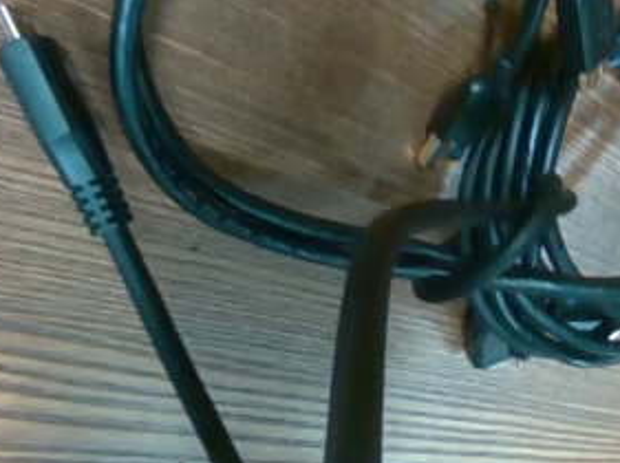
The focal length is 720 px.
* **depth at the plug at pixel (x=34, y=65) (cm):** 14
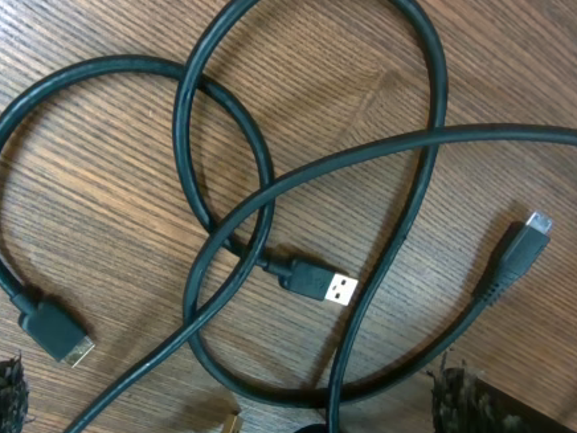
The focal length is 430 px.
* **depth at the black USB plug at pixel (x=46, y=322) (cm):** 15
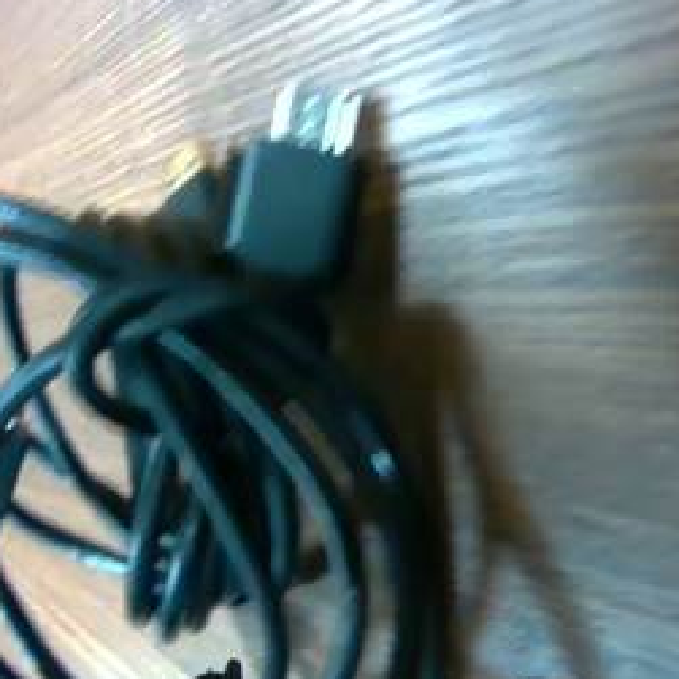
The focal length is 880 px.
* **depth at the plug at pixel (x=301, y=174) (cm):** 15
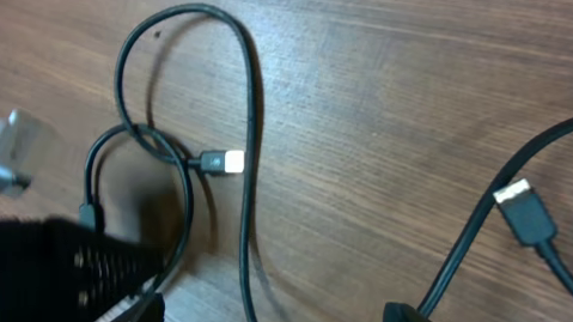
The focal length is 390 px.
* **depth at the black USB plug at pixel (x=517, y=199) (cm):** 15
